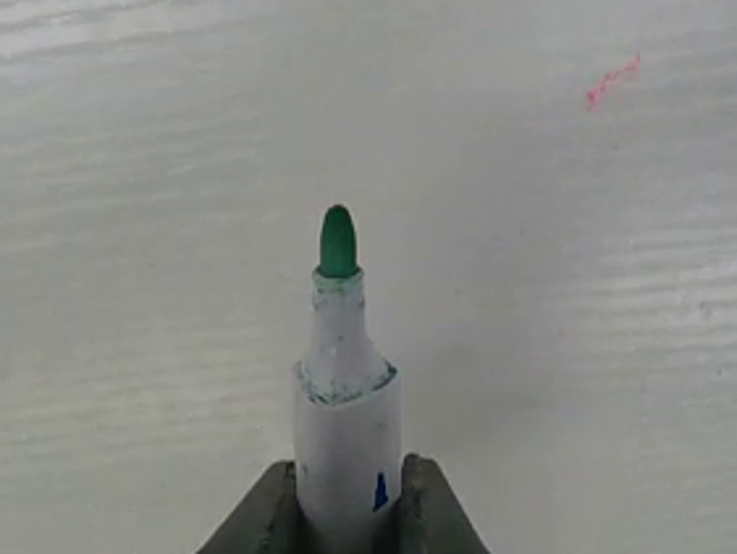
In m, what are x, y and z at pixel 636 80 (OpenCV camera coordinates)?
(0.041, -0.030, 0.160)

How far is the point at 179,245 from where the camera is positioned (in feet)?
0.564

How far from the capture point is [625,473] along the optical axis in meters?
0.180

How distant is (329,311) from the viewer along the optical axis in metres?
0.121

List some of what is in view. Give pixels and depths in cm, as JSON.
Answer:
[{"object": "white pen", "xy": [347, 410], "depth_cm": 12.0}]

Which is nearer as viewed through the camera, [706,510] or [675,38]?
[675,38]

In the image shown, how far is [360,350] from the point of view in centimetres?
12.2

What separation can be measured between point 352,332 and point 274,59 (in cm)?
5.8

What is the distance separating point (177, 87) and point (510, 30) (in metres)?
0.052

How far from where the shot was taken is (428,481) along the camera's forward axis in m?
0.129

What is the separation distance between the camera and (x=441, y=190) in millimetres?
166

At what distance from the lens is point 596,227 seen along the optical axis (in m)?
0.167

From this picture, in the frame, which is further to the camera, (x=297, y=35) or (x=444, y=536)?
(x=297, y=35)

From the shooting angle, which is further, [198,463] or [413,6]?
[198,463]

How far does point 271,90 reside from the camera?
0.164 m

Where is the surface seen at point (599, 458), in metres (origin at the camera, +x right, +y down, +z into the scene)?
(0.041, 0.032, 0.179)

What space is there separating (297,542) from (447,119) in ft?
0.248

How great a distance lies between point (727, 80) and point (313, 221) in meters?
0.068
